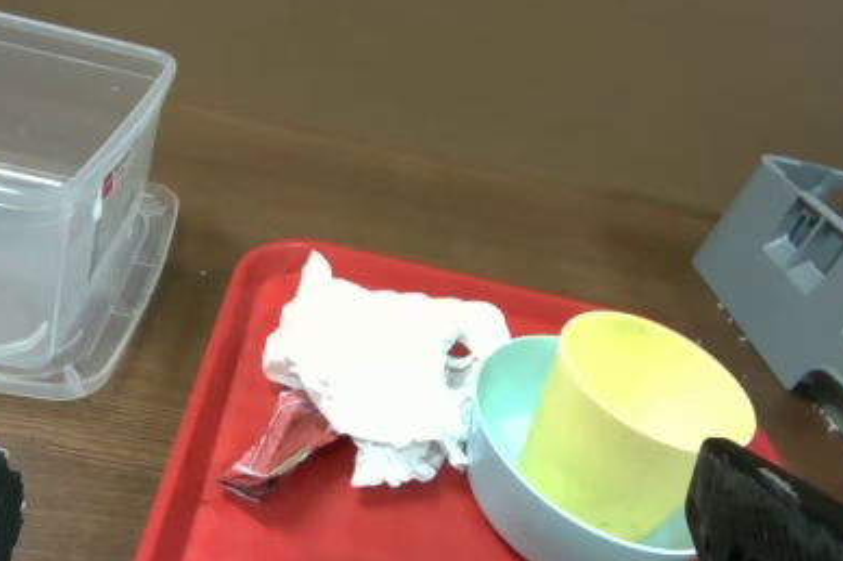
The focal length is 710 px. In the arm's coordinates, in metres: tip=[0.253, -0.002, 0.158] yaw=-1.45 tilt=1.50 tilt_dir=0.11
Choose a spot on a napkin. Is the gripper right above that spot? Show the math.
Napkin: at (367, 364)
Spot straight below the gripper: below the image
Offset right in the image ≈ 0.038 m
Offset up in the image ≈ 0.182 m
Image right, in the arm's axes = (cos(yaw), sin(yaw)) = (cos(-1.45), sin(-1.45)) = (0.121, -0.993)
Image up, in the arm's axes = (-sin(yaw), cos(yaw)) = (0.993, 0.121)
Move = offset right * image right + offset up * image up = 0.038 * (0.121, -0.993) + 0.182 * (0.993, 0.121) = (0.185, -0.016) m
Target = tip + move = (0.253, -0.002) + (0.185, -0.016) = (0.438, -0.018) m
Distance to move = sqrt(0.185^2 + (-0.016)^2) = 0.186 m
Lined up (within 0.02 m)? 0.186 >= 0.02, so no
